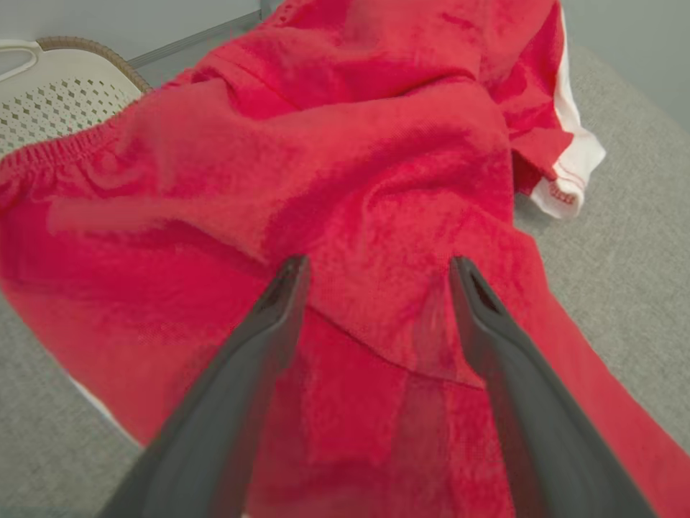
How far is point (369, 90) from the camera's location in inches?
4.55

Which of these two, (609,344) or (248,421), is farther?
(609,344)

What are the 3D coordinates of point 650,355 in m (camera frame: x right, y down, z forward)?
(0.115, 0.037, 0.124)

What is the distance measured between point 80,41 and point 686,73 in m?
0.708

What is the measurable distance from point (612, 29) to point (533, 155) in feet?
1.557

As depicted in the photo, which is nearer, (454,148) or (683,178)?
(454,148)

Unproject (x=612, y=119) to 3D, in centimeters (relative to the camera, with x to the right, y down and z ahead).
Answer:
(13.4, -7.0, 16.3)

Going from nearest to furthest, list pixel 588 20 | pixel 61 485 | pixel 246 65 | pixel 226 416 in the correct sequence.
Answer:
1. pixel 226 416
2. pixel 61 485
3. pixel 246 65
4. pixel 588 20

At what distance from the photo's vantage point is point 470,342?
8.3cm

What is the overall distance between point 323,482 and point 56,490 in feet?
0.232

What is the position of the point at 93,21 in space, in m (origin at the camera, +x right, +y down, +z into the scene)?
(-0.293, -0.277, 0.404)

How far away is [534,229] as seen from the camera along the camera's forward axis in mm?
135

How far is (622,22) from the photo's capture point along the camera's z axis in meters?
0.395

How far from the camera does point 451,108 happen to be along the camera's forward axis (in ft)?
0.347

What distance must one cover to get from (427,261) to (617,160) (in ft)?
0.401

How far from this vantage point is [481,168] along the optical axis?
0.369 ft

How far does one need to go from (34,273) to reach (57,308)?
14 mm

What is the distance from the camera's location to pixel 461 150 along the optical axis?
0.360ft

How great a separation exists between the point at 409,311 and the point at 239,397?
55 mm

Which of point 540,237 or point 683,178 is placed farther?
point 683,178

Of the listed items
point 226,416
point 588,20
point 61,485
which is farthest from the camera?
point 588,20

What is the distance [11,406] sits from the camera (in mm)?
100

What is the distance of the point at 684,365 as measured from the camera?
0.407 ft
